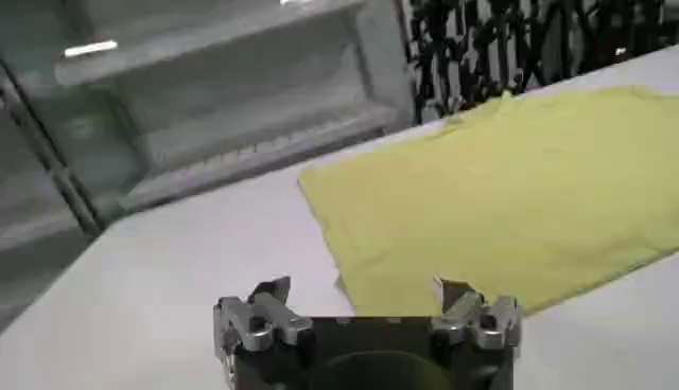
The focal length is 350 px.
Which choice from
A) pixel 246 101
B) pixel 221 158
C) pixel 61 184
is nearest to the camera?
pixel 61 184

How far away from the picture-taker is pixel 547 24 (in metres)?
1.382

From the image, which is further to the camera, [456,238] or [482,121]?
[482,121]

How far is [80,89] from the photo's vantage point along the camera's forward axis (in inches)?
41.86

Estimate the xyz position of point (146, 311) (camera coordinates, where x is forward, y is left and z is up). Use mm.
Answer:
(359, 200, -115)

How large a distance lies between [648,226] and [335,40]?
3.974ft

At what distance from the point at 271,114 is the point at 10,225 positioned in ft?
3.001

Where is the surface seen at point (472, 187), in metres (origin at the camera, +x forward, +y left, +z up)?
(0.414, -0.156, 0.015)

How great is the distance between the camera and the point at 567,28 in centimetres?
129.1

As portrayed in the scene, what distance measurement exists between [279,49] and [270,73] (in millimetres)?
93

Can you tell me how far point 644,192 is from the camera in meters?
0.319

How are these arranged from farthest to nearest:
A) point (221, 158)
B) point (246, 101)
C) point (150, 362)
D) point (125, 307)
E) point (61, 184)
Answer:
point (246, 101) → point (221, 158) → point (61, 184) → point (125, 307) → point (150, 362)

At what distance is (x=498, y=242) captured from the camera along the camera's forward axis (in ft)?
1.026

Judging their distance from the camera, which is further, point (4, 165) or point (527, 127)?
point (4, 165)

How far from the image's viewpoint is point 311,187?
537 millimetres

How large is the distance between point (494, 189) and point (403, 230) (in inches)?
4.70

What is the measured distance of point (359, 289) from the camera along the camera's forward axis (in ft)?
0.995

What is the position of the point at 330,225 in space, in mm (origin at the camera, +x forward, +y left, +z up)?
(418, 12, -31)

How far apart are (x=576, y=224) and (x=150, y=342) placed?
1.293ft

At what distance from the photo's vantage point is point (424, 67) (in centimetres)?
131.4

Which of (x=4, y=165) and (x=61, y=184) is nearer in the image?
(x=61, y=184)

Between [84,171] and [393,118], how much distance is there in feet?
2.956

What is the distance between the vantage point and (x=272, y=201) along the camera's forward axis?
526 millimetres
